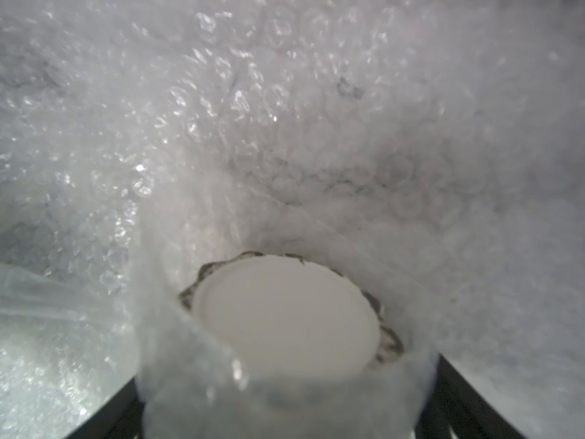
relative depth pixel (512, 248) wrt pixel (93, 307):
-1.5 in
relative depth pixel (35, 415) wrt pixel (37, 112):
2.0 in
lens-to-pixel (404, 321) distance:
4.0 in
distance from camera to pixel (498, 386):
4.0 in
